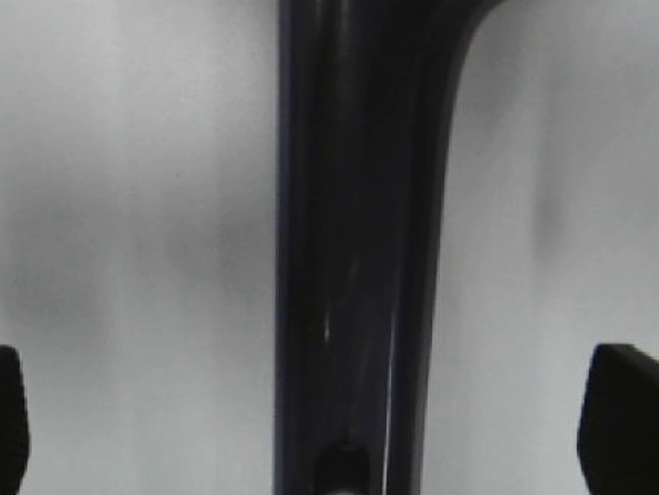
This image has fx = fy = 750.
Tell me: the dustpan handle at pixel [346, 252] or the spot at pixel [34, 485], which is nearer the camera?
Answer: the dustpan handle at pixel [346, 252]
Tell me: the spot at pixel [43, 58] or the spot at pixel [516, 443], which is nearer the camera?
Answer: the spot at pixel [43, 58]
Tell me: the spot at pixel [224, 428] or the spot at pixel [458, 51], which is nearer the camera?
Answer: the spot at pixel [458, 51]
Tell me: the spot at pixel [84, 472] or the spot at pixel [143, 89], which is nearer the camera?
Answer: the spot at pixel [143, 89]
